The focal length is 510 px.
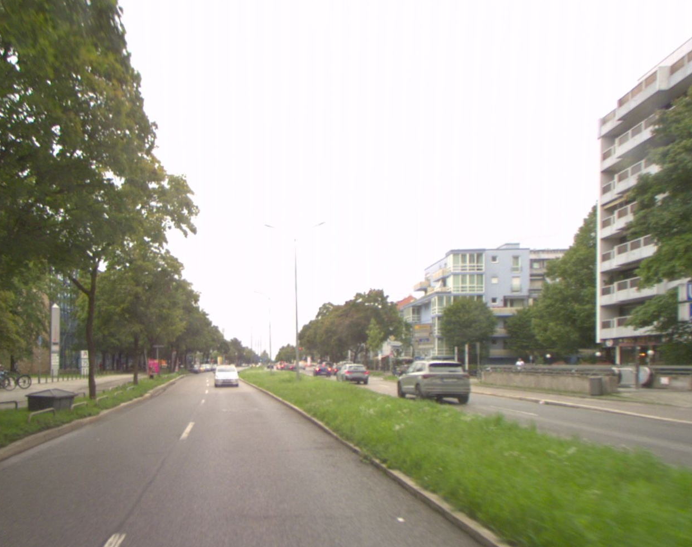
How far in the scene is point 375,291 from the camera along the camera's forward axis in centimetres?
7967

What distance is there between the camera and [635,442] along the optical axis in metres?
10.4

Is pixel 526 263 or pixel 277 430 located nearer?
pixel 277 430

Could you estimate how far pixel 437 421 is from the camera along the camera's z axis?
9102 mm

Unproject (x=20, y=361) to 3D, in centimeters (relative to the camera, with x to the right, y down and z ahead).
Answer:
(-4122, 1049, 5702)

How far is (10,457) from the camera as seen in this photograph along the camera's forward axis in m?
7.72

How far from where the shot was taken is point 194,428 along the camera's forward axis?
480 inches

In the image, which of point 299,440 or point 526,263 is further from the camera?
point 526,263

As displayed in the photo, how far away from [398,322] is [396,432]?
7215 centimetres

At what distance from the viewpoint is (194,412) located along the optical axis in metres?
16.2

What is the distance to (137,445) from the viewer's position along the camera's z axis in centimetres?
948

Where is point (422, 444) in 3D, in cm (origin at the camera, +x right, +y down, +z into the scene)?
(107, 251, 755)

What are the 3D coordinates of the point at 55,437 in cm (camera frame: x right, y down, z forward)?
(-652, 358, 999)

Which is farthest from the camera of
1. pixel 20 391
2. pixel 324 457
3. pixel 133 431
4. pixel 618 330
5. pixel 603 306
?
pixel 603 306

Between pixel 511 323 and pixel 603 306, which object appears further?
pixel 511 323

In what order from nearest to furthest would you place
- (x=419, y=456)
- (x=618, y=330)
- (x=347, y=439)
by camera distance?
(x=419, y=456) → (x=347, y=439) → (x=618, y=330)

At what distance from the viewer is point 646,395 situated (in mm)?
20233

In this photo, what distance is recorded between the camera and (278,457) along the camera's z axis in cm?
795

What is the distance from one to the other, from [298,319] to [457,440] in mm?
25293

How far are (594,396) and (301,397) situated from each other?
11.2 meters

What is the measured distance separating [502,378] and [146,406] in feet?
66.8

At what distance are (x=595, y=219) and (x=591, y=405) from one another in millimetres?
41506

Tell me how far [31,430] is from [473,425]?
908 centimetres
